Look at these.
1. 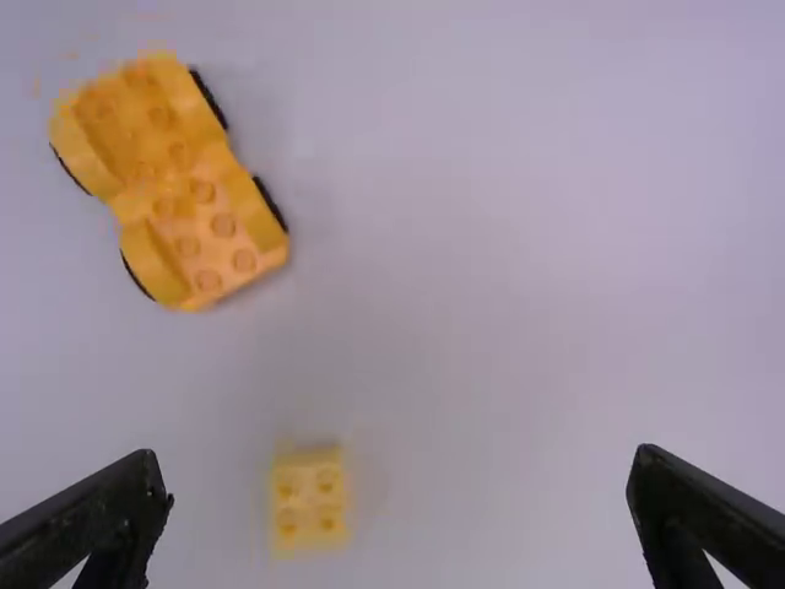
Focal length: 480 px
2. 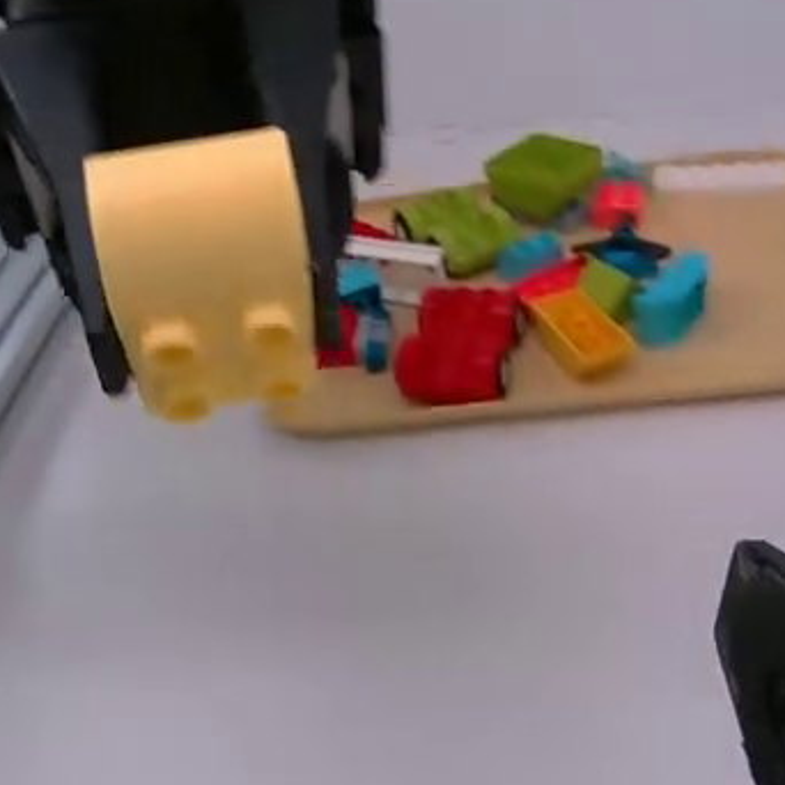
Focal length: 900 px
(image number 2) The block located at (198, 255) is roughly 30 millimeters across.
